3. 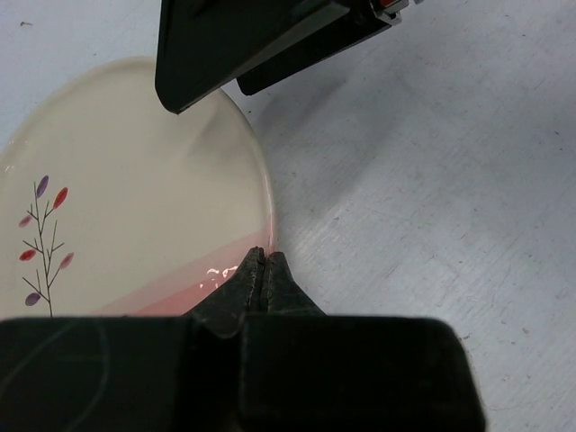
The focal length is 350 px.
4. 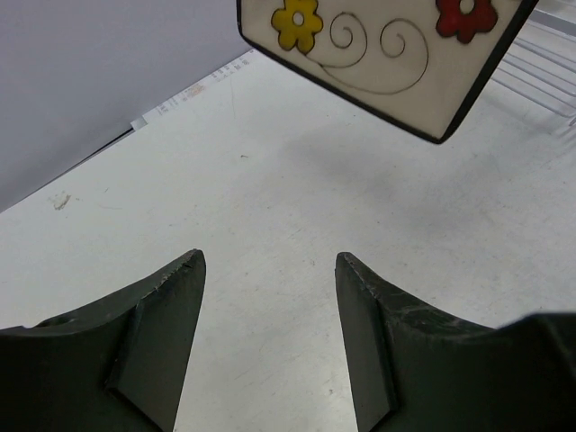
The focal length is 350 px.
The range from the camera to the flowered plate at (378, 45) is 9.4 inches.
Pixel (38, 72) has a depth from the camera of 18.0 inches.
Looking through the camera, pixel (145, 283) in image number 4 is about 4.1 inches away.
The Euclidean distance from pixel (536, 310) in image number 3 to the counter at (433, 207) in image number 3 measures 3.1 inches.
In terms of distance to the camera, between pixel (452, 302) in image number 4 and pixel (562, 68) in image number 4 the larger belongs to pixel (562, 68) in image number 4.
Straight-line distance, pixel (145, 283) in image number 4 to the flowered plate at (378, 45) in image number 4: 8.7 inches.
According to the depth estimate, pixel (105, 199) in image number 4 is 18.7 inches from the camera.
